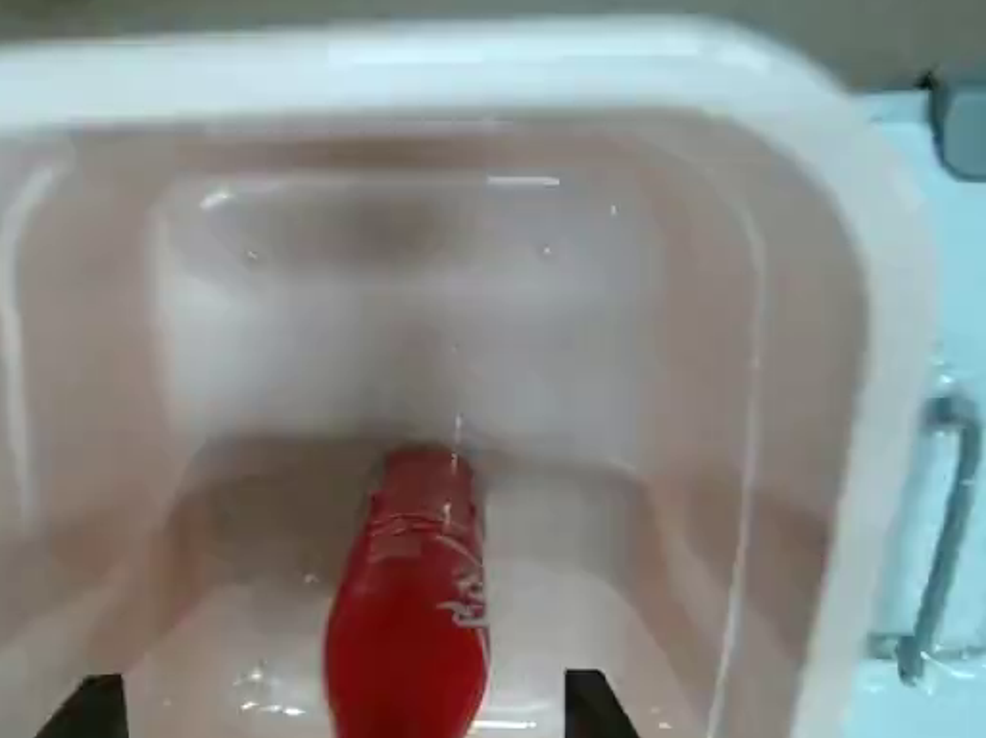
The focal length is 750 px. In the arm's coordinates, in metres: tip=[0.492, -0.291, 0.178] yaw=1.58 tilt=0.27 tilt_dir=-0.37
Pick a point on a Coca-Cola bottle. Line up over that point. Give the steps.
Coca-Cola bottle: pixel (406, 615)
Where the gripper would land: (412, 410)
Error right in the picture ≈ 0.006 m
Error up in the picture ≈ -0.025 m
Picture right, in the arm's axes = (cos(yaw), sin(yaw)) = (cos(1.58), sin(1.58)) = (-0.009, 1.000)
Picture up, in the arm's axes = (-sin(yaw), cos(yaw)) = (-1.000, -0.009)
Move = error right · picture right + error up · picture up = 0.006 · (-0.009, 1.000) + (-0.025) · (-1.000, -0.009) = (0.025, 0.006) m
Target = tip + move = (0.492, -0.291) + (0.025, 0.006) = (0.517, -0.285) m
Length of the move = √(0.025² + 0.006²) = 0.026 m
Lined up already (within 0.02 m)? 0.026 ≥ 0.02, so no
